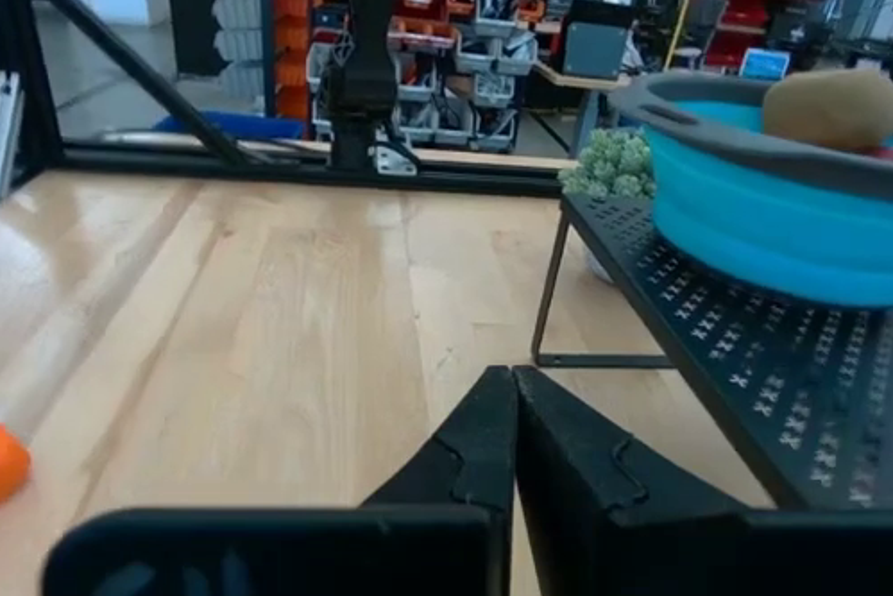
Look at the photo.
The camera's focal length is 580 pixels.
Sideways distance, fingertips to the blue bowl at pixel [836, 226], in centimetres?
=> 14.8 right
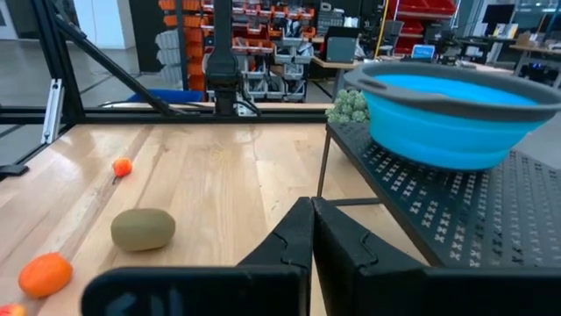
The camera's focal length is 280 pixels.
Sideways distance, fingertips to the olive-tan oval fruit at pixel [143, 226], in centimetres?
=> 17.4 left
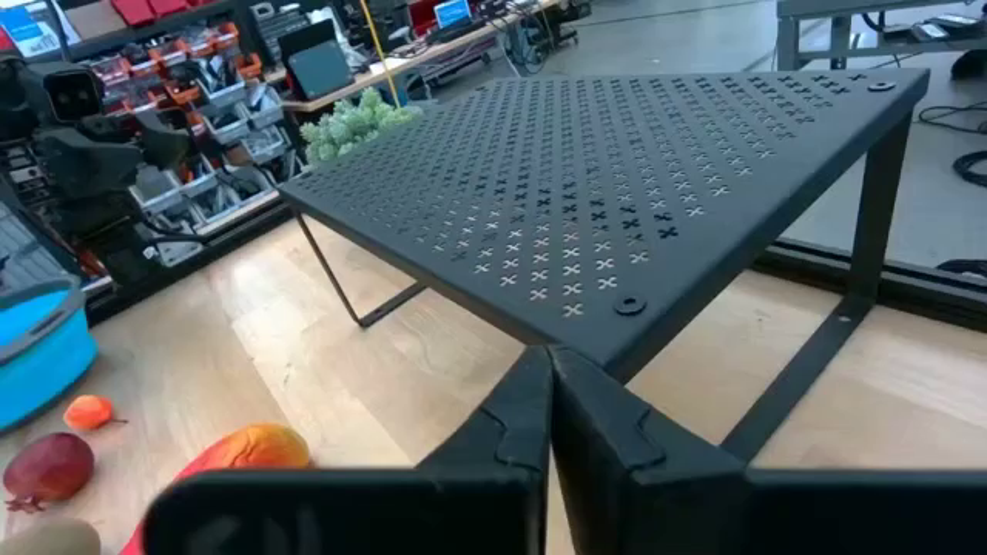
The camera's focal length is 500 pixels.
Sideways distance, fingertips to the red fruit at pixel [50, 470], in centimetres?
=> 32.6 left
